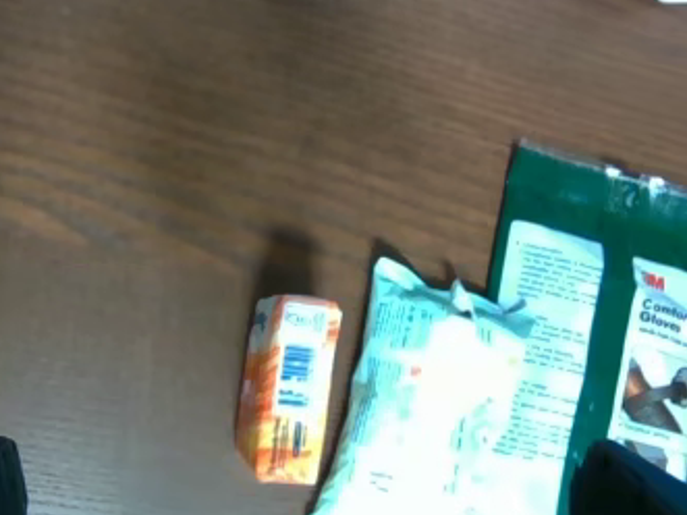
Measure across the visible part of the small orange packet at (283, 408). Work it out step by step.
Real span ≈ 7.4 cm
Edges: (273, 480), (299, 297)
Span in pixels = √((299 - 273)² + (480 - 297)²) = 185 px
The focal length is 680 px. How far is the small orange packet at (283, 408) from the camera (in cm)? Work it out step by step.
Distance from the camera = focal length × real span / span in pixels = 680 × 7.4 / 185 = 27.2 cm
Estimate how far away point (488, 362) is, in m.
0.315
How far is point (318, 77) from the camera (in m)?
0.347
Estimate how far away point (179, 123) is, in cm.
32.9
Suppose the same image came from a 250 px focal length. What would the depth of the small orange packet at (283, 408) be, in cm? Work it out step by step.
Distance from the camera = focal length × real span / span in pixels = 250 × 7.4 / 185 = 10.0 cm
